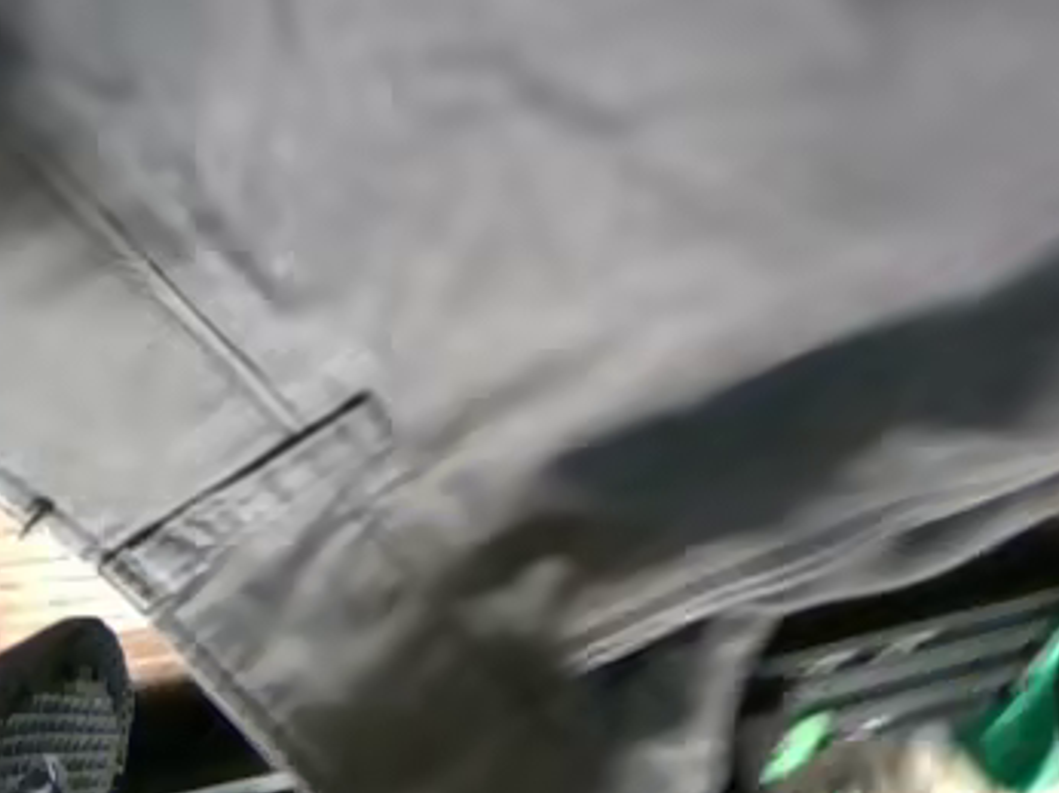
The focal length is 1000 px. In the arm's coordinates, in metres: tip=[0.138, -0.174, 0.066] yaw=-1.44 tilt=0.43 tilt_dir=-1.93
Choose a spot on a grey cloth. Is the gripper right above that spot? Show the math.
Grey cloth: at (527, 160)
Where the gripper would land: (396, 236)
Gap right in the image: about 0.021 m
Gap up in the image: about 0.009 m
Image right, in the arm's axes = (cos(yaw), sin(yaw)) = (cos(-1.44), sin(-1.44)) = (0.130, -0.991)
Image up, in the arm's axes = (-sin(yaw), cos(yaw)) = (0.991, 0.130)
Move = gap right * image right + gap up * image up = 0.021 * (0.130, -0.991) + 0.009 * (0.991, 0.130) = (0.012, -0.020) m
Target = tip + move = (0.138, -0.174) + (0.012, -0.020) = (0.150, -0.194) m
Length of the move = sqrt(0.012^2 + (-0.020)^2) = 0.023 m
Lined up (within 0.02 m)? 0.023 >= 0.02, so no
